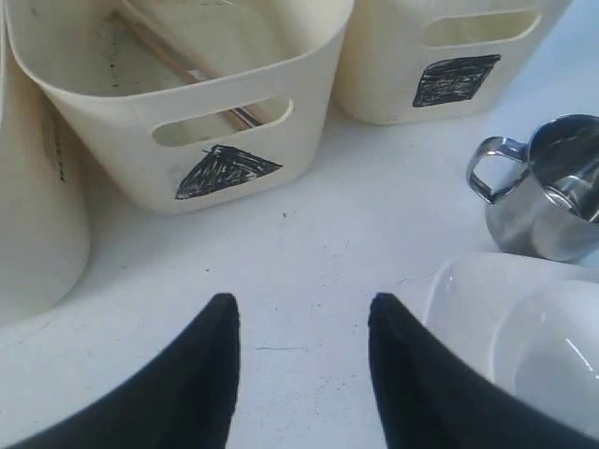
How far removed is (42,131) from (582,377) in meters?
0.36

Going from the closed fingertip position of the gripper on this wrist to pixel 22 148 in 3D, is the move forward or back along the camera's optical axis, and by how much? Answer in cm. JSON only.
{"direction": "forward", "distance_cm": 10.4}

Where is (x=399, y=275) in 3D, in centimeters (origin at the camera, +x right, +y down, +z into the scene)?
(7.2, 5.1, 32.9)

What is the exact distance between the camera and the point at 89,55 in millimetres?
373

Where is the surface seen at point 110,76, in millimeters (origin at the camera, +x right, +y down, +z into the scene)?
(-160, -109, 397)

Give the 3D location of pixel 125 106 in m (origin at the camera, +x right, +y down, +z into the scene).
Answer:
(-0.080, -0.045, 0.214)

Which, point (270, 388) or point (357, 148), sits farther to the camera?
point (357, 148)

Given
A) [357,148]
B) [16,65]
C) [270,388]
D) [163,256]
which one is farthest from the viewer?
[357,148]

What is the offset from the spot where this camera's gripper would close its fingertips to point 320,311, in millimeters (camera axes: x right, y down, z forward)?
(14, 41, 194)

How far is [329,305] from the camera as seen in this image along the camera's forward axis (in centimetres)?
31.6

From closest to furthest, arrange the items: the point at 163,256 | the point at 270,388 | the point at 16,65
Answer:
the point at 16,65
the point at 270,388
the point at 163,256

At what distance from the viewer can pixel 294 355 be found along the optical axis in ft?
0.98

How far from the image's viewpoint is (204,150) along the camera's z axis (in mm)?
269

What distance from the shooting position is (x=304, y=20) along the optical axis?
0.34 metres

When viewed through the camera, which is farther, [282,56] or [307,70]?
[282,56]

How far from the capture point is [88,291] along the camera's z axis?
12.35 inches

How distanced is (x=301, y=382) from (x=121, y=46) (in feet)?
1.06

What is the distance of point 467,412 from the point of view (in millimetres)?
68

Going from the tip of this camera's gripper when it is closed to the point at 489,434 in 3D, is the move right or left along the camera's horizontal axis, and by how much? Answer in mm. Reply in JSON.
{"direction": "right", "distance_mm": 24}

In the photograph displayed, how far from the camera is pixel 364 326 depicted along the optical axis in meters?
0.31

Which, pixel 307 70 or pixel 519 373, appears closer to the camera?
pixel 307 70

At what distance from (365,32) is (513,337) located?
22.3 cm

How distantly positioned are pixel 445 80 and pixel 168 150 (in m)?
0.21

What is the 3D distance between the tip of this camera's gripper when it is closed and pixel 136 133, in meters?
0.16

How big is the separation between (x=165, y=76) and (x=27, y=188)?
20.3 cm

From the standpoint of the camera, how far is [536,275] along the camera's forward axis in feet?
1.05

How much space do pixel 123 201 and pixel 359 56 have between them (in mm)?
201
